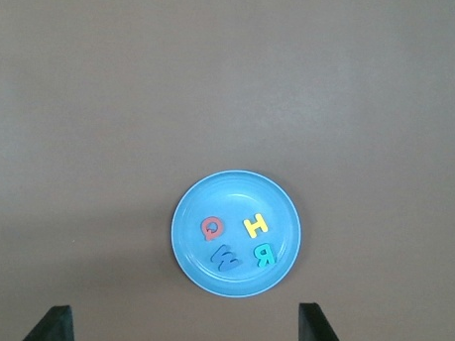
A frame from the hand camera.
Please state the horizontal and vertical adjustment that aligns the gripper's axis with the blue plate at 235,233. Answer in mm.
right: 51 mm, down: 89 mm
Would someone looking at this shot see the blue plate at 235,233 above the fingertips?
yes
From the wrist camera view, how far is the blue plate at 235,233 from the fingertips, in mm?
440 mm
